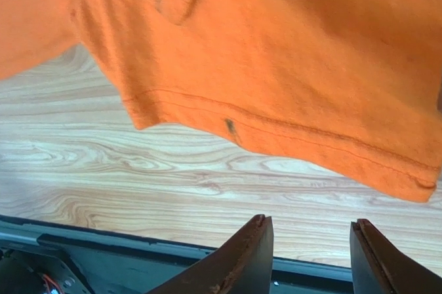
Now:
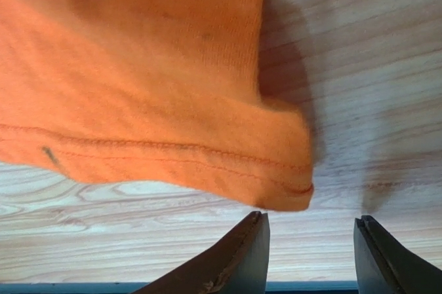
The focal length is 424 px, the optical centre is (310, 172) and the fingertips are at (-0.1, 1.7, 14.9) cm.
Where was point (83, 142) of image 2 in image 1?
[265, 120]
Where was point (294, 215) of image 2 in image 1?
[407, 209]
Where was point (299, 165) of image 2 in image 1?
[433, 166]
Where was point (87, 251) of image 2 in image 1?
[208, 214]
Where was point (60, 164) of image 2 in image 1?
[236, 134]
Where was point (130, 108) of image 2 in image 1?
[312, 101]
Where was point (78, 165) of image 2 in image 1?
[252, 137]
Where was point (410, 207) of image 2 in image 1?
out of view
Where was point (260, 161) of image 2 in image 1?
[401, 157]
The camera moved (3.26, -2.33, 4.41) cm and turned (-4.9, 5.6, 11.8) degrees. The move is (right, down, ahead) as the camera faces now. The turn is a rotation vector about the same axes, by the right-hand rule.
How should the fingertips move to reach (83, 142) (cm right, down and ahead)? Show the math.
Same point in image 1: (265, 120)
Lens distortion: small
Without the rotation = (265, 120) rotated by (4.9, -5.6, -11.8) degrees = (208, 97)
Shift in x = 208 - 83 = 125 px
Pixels from centre = 208 - 310 = -102 px
Depth = (focal length * move right - pixels from centre * move ahead) / shift = (424 * 3.26 - (-102) * 4.41) / 125 = (1382.24 - (-449.82)) / 125 = 1832.06 / 125 = 14.7 cm
Right of the camera = (x - centre x) * depth / focal length = (83 - 310) * 14.7 / 424 = -7.9 cm
Down from the camera = (y - centre y) * depth / focal length = (142 - 172) * 14.7 / 424 = -1.0 cm
From the fingertips = (right, down, depth) - fingertips = (-7.9, -1.0, 14.7) - (-0.1, 1.7, 14.9) = (-7.8, -2.7, -0.2) cm
Between the fingers? no
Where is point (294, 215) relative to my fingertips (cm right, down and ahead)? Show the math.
Same point in image 1: (407, 209)
Lens distortion: small
Without the rotation = (407, 209) rotated by (4.9, -5.6, -11.8) degrees = (366, 157)
Shift in x = 366 - 294 = 72 px
Pixels from centre = 366 - 310 = 56 px
Depth = (focal length * move right - pixels from centre * move ahead) / shift = (424 * 3.26 - 56 * 4.41) / 72 = (1382.24 - 246.96) / 72 = 1135.28 / 72 = 15.8 cm
Right of the camera = (x - centre x) * depth / focal length = (294 - 310) * 15.8 / 424 = -0.6 cm
Down from the camera = (y - centre y) * depth / focal length = (215 - 172) * 15.8 / 424 = 1.6 cm
From the fingertips = (right, down, depth) - fingertips = (-0.6, 1.6, 15.8) - (-0.1, 1.7, 14.9) = (-0.5, -0.1, 0.9) cm
Between the fingers? maybe
